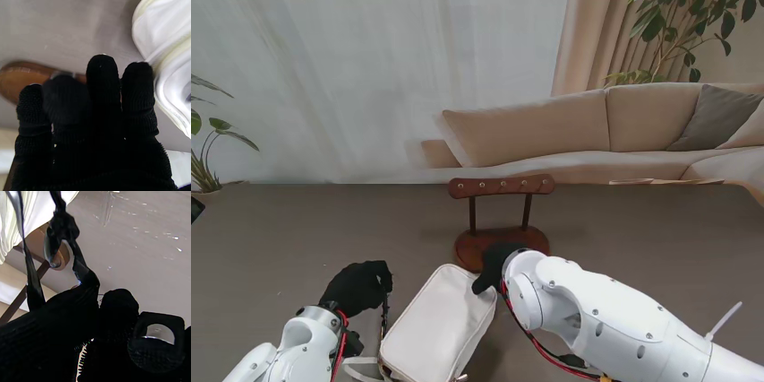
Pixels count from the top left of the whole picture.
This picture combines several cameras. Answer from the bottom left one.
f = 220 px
From the lens, the spot at column 115, row 222 is about 0.219m away.
The image puts the spot at column 140, row 212 at a depth of 0.191m.
With the spot at column 138, row 339 set to zero depth, the spot at column 167, row 191 sits at 0.073m.
The actual distance between the spot at column 167, row 191 and the spot at column 138, row 339 is close to 0.118m.
The Euclidean distance from the spot at column 142, row 240 to the spot at column 115, row 222 measures 0.032m.
The spot at column 142, row 240 sits 0.218m from the camera.
